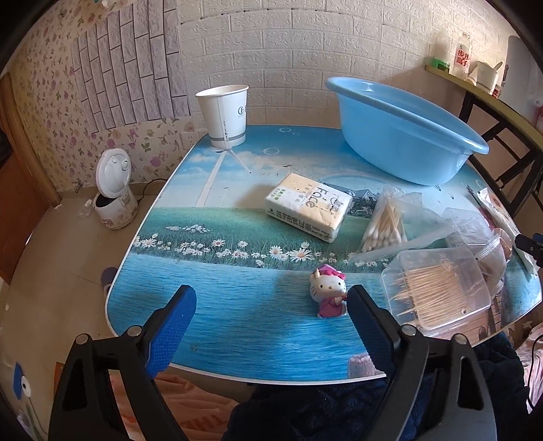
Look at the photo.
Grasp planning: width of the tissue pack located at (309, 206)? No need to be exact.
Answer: 0.06 meters
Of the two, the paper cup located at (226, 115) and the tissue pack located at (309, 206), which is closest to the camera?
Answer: the tissue pack
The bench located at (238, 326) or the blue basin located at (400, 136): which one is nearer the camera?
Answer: the bench
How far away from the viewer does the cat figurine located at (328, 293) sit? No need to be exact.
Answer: 0.12 meters
